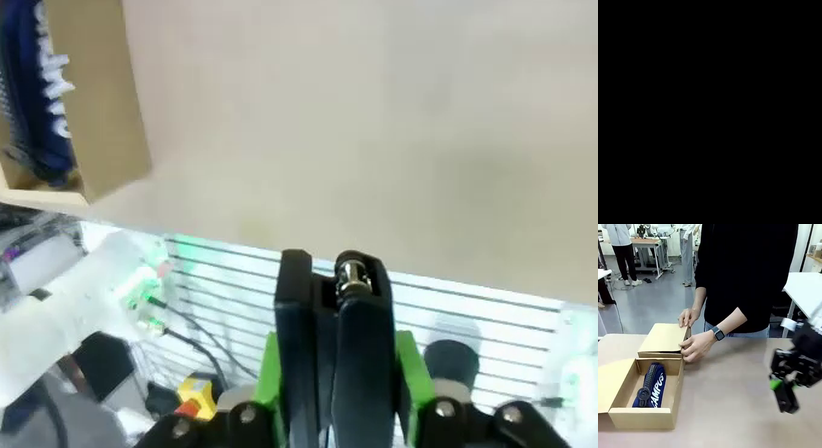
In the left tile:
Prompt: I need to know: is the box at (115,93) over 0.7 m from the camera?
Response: no

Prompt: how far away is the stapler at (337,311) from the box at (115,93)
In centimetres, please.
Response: 34.3 cm

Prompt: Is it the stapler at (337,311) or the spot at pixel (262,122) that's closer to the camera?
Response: the stapler at (337,311)

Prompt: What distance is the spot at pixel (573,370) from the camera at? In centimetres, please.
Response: 41.6 cm

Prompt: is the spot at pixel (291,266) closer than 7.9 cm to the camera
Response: no

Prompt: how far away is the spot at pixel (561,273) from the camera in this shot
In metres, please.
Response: 0.278 m

